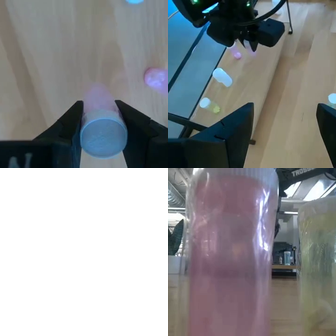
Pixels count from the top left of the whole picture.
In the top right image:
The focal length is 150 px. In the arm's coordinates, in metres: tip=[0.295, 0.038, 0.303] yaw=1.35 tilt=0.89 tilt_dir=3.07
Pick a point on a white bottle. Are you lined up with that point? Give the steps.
White bottle: at (222, 77)
Where the gripper would land, going straight down: (299, 155)
Offset right in the image ≈ -0.189 m
Offset up in the image ≈ 0.190 m
Image right, in the arm's axes = (cos(yaw), sin(yaw)) = (cos(1.35), sin(1.35)) = (0.219, 0.976)
Image up, in the arm's axes = (-sin(yaw), cos(yaw)) = (-0.976, 0.219)
Move = offset right × image right + offset up × image up = -0.189 × (0.219, 0.976) + 0.190 × (-0.976, 0.219) = (-0.227, -0.143) m
New position = tip + move = (0.295, 0.038) + (-0.227, -0.143) = (0.068, -0.105) m
Length of the move = √((-0.227)² + (-0.143)²) = 0.268 m
Lined up (within 0.02 m)? 0.268 ≥ 0.02, so no
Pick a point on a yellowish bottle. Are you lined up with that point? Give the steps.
Yellowish bottle: at (209, 105)
Where the gripper would land, going straight down: (299, 155)
Offset right in the image ≈ -0.212 m
Offset up in the image ≈ 0.108 m
Image right, in the arm's axes = (cos(yaw), sin(yaw)) = (cos(1.35), sin(1.35)) = (0.219, 0.976)
Image up, in the arm's axes = (-sin(yaw), cos(yaw)) = (-0.976, 0.219)
Move = offset right × image right + offset up × image up = -0.212 × (0.219, 0.976) + 0.108 × (-0.976, 0.219) = (-0.152, -0.183) m
New position = tip + move = (0.295, 0.038) + (-0.152, -0.183) = (0.143, -0.145) m
Length of the move = √((-0.152)² + (-0.183)²) = 0.238 m
Lined up (within 0.02 m)? 0.238 ≥ 0.02, so no
